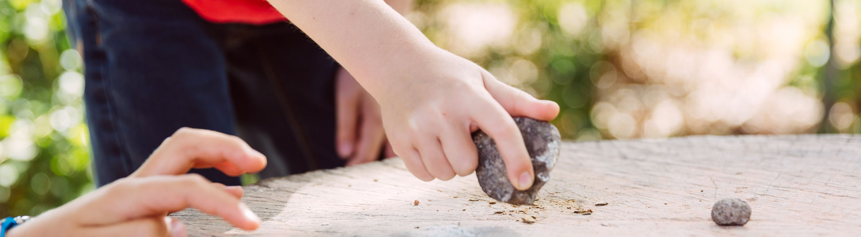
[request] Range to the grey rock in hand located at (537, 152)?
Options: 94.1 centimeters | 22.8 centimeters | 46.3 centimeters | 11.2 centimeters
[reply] 46.3 centimeters
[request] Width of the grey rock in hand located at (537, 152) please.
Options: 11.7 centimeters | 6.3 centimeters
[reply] 6.3 centimeters
